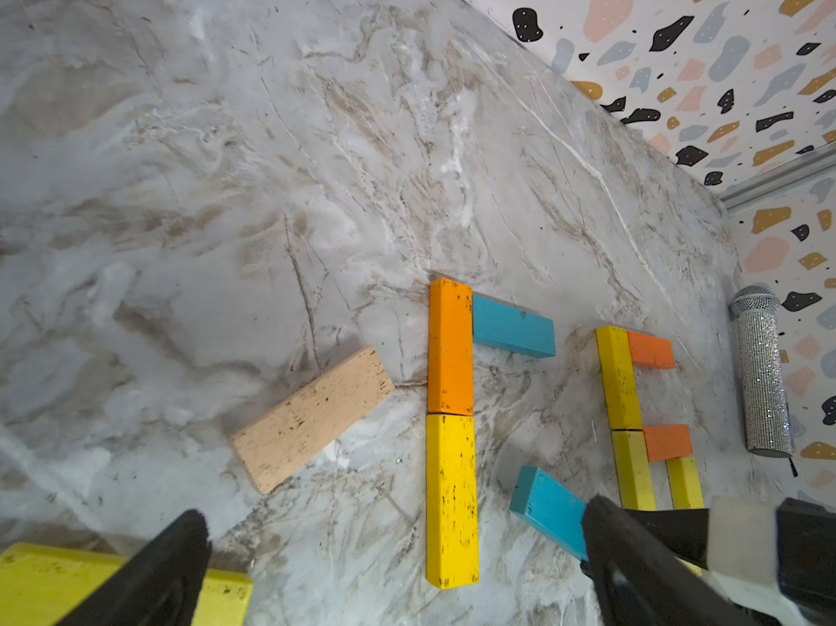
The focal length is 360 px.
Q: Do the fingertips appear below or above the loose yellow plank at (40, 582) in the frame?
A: above
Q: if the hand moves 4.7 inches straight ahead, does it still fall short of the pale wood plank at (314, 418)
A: no
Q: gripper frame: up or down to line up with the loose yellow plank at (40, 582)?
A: down
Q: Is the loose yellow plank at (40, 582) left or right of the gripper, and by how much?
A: left by 4.8 inches
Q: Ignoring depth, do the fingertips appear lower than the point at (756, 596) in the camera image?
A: no
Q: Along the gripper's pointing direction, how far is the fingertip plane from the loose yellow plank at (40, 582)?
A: 0.5 inches
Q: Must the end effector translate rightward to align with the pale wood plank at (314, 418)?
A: no
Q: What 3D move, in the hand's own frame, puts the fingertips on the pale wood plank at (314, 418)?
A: left by 1.4 inches, then down by 1.5 inches, then forward by 3.3 inches
